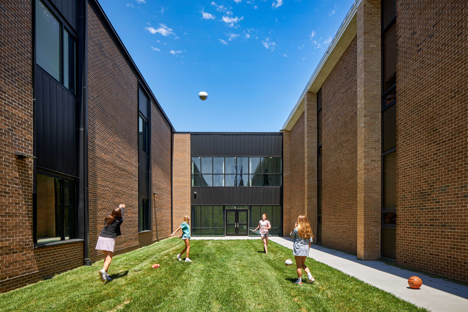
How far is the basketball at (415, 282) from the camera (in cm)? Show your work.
Edge pixels: (407, 282), (422, 282)
Physical size ≈ 33.2 cm
Size in pixels = 422 - 407 = 15 px
Focal length ≈ 290 px
Depth = focal length × physical size / size in pixels = 290 × 33.2 / 15 = 641.9 cm
